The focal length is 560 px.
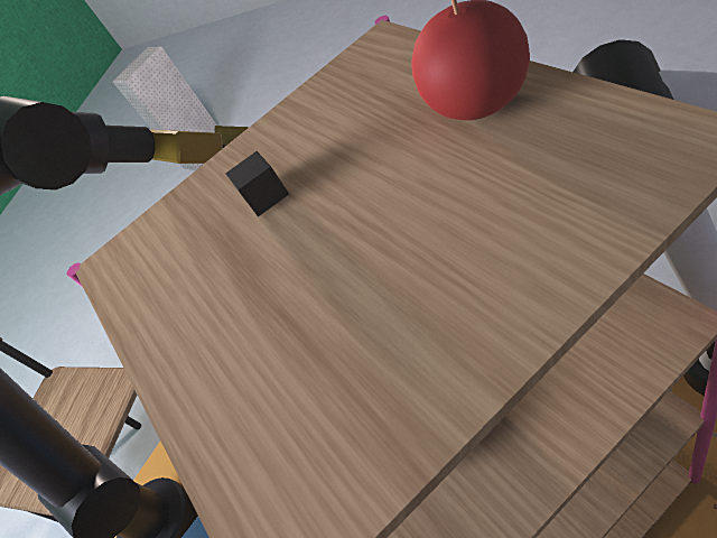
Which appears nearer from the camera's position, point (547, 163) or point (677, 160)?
point (677, 160)

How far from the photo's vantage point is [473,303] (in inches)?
9.89

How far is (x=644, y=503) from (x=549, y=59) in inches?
95.25

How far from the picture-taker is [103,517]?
0.673m

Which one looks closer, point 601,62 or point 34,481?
point 601,62

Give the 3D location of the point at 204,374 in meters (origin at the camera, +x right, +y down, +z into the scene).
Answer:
(-0.079, 0.054, 0.286)

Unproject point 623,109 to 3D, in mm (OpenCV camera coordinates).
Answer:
(137, -83, 288)

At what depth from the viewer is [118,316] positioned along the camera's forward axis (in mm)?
340

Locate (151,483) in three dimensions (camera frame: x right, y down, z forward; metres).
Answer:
(-0.305, 0.317, 0.822)

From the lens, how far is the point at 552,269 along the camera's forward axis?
246 mm

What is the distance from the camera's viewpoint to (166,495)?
800 millimetres

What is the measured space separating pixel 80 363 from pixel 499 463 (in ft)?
8.512

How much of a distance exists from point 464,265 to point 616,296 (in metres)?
0.068

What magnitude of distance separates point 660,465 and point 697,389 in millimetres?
223

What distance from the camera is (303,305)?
11.38 inches

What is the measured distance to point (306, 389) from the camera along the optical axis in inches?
10.11

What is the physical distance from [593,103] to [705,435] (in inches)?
14.33

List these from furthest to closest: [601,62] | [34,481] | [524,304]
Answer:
[34,481], [601,62], [524,304]

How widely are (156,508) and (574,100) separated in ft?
2.410

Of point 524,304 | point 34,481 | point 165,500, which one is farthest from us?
point 165,500

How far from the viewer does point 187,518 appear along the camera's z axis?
78.0 cm

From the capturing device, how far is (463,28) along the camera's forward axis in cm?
28.2

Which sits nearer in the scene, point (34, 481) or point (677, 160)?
point (677, 160)
